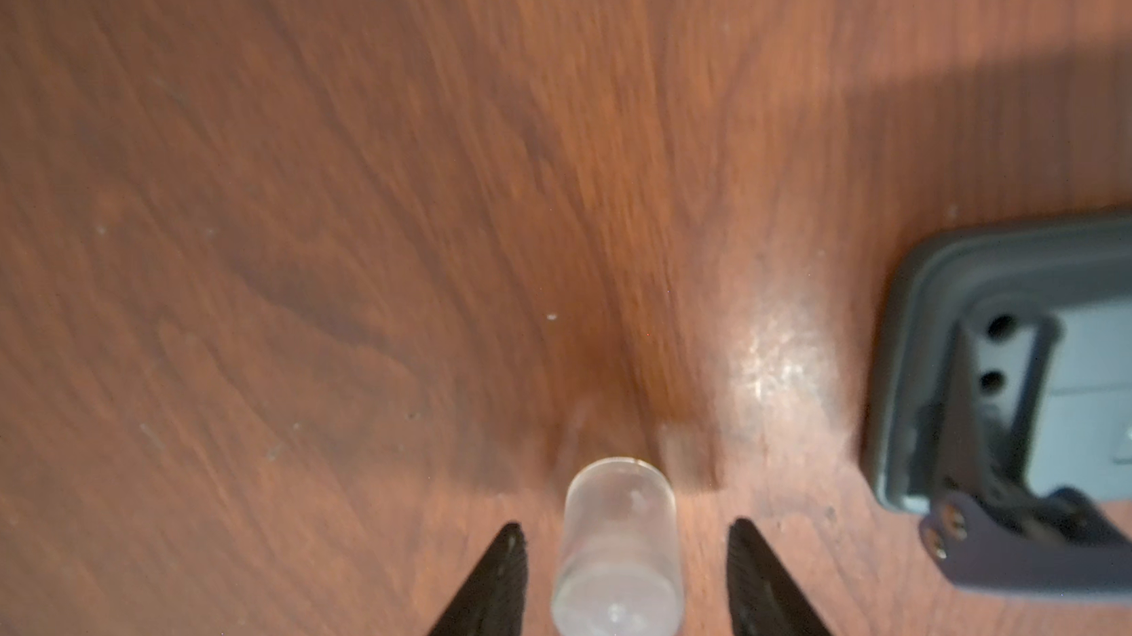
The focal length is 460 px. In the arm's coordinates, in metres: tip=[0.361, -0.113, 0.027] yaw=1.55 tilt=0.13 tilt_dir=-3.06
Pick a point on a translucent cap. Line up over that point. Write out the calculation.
Translucent cap: at (617, 561)
Where the gripper would land: (632, 536)
Error right in the picture ≈ -0.002 m
Error up in the picture ≈ 0.005 m (measured in the arm's xy plane; from this camera angle, the point appears below the landing spot)
Picture right, in the arm's axes = (cos(yaw), sin(yaw)) = (cos(1.55), sin(1.55)) = (0.021, 1.000)
Picture up, in the arm's axes = (-sin(yaw), cos(yaw)) = (-1.000, 0.021)
Move = error right × picture right + error up × picture up = -0.002 × (0.021, 1.000) + 0.005 × (-1.000, 0.021) = (-0.005, -0.002) m
New position = tip + move = (0.361, -0.113) + (-0.005, -0.002) = (0.356, -0.115) m
Distance to move = √((-0.005)² + (-0.002)²) = 0.005 m
Lined up already (within 0.02 m)? 0.005 < 0.02, so yes
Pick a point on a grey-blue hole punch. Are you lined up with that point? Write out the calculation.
Grey-blue hole punch: at (1119, 406)
Where the gripper would land: (632, 536)
Error right in the picture ≈ 0.097 m
Error up in the picture ≈ 0.026 m
Picture right, in the arm's axes = (cos(yaw), sin(yaw)) = (cos(1.55), sin(1.55)) = (0.021, 1.000)
Picture up, in the arm's axes = (-sin(yaw), cos(yaw)) = (-1.000, 0.021)
Move = error right × picture right + error up × picture up = 0.097 × (0.021, 1.000) + 0.026 × (-1.000, 0.021) = (-0.024, 0.098) m
New position = tip + move = (0.361, -0.113) + (-0.024, 0.098) = (0.337, -0.015) m
Distance to move = √((-0.024)² + 0.098²) = 0.101 m
Lined up (within 0.02 m)? 0.101 ≥ 0.02, so no
